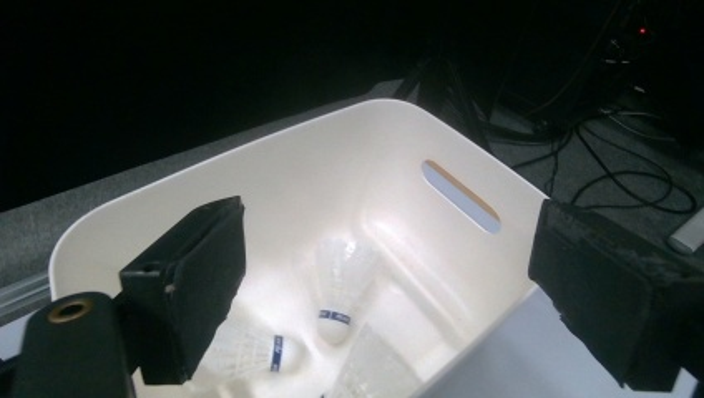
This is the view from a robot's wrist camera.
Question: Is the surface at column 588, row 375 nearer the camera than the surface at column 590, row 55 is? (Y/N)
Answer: Y.

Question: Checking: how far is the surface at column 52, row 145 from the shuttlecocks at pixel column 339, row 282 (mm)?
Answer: 1154

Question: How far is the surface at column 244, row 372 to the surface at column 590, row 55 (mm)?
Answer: 1343

